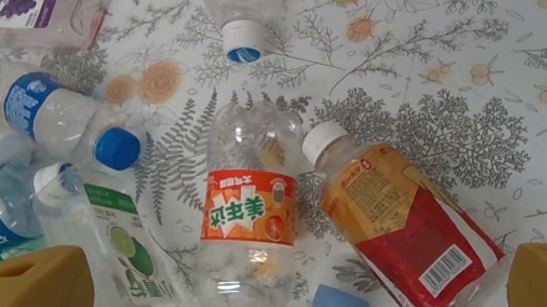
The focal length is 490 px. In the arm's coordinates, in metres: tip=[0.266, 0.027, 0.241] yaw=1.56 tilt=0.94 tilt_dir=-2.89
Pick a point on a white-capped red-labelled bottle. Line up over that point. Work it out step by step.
White-capped red-labelled bottle: at (409, 229)
Spot straight below the gripper: (417, 298)
Offset right in the image ≈ 0.000 m
Offset up in the image ≈ 0.033 m
Image right, in the arm's axes = (cos(yaw), sin(yaw)) = (cos(1.56), sin(1.56)) = (0.011, 1.000)
Image up, in the arm's axes = (-sin(yaw), cos(yaw)) = (-1.000, 0.011)
Move = offset right * image right + offset up * image up = 0.000 * (0.011, 1.000) + 0.033 * (-1.000, 0.011) = (-0.033, 0.000) m
Goal = tip + move = (0.266, 0.027) + (-0.033, 0.000) = (0.233, 0.027) m
Distance to move = sqrt((-0.033)^2 + 0.000^2) = 0.033 m
Lined up already (within 0.02 m)? 0.033 >= 0.02, so no
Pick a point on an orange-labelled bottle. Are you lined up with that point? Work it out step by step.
Orange-labelled bottle: at (250, 222)
Spot straight below the gripper: (417, 298)
Offset right in the image ≈ -0.090 m
Offset up in the image ≈ 0.042 m
Image right, in the arm's axes = (cos(yaw), sin(yaw)) = (cos(1.56), sin(1.56)) = (0.011, 1.000)
Image up, in the arm's axes = (-sin(yaw), cos(yaw)) = (-1.000, 0.011)
Move = offset right * image right + offset up * image up = -0.090 * (0.011, 1.000) + 0.042 * (-1.000, 0.011) = (-0.043, -0.090) m
Goal = tip + move = (0.266, 0.027) + (-0.043, -0.090) = (0.223, -0.063) m
Distance to move = sqrt((-0.043)^2 + (-0.090)^2) = 0.100 m
Lined up (within 0.02 m)? 0.100 >= 0.02, so no
